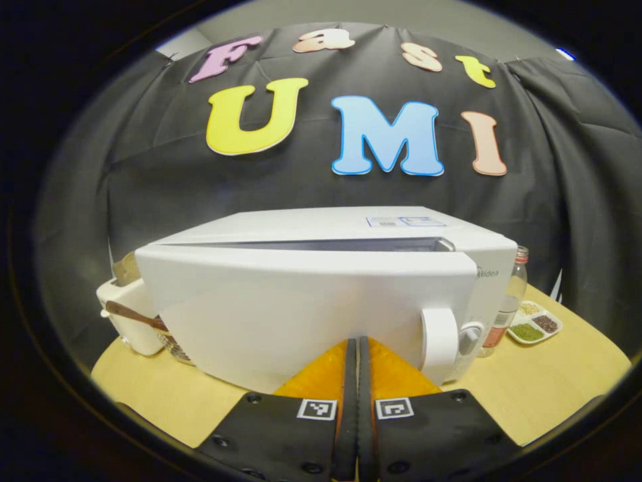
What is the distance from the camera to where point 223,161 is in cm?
60.3

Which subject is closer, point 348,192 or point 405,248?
point 405,248

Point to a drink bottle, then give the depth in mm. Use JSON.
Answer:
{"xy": [511, 294], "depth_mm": 213}

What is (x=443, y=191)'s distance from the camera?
615 millimetres

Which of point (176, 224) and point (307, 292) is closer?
point (307, 292)

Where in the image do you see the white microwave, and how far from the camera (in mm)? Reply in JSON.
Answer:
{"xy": [330, 231], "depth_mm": 216}

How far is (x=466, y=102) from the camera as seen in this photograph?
512 mm

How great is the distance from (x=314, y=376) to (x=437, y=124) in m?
0.81

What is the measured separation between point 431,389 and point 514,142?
39.36 inches

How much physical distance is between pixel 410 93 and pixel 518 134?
1.695ft

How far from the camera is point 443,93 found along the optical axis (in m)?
0.52

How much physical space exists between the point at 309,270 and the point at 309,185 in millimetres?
548

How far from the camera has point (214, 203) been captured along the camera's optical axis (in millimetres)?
647

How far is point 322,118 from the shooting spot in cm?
58.2

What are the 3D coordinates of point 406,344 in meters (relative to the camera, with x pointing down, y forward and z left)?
(0.093, 0.140, -0.064)

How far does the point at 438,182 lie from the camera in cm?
61.1

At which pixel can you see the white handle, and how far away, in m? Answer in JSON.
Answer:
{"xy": [439, 335], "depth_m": 0.112}

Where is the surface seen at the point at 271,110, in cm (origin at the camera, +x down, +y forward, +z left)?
(-49.4, 58.2, 19.0)

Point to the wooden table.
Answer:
(550, 375)

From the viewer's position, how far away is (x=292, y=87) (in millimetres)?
565

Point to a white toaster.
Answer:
(140, 336)

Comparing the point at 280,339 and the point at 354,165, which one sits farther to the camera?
the point at 354,165
